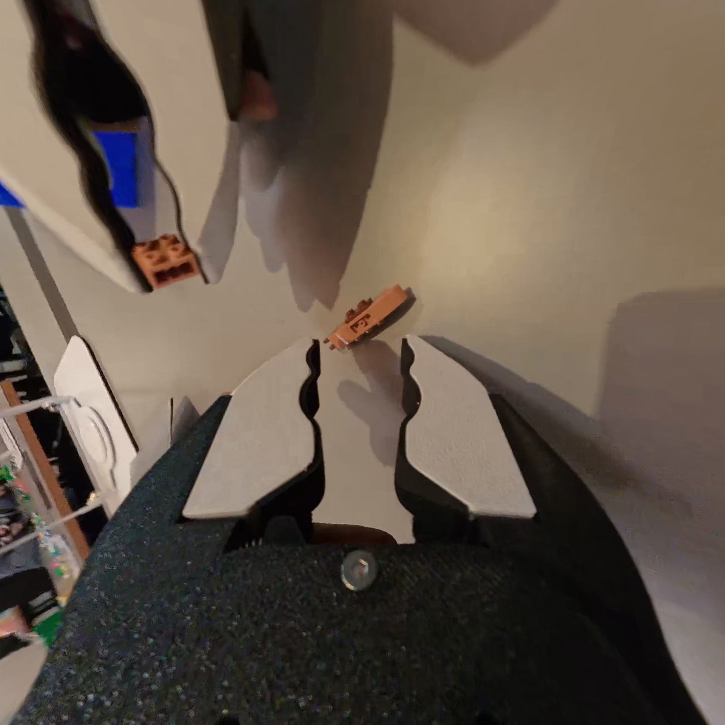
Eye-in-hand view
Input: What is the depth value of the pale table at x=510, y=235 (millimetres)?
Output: 120 mm
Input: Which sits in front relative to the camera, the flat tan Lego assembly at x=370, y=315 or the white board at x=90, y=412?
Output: the flat tan Lego assembly
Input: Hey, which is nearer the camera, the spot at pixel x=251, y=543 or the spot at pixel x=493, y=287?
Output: the spot at pixel x=251, y=543
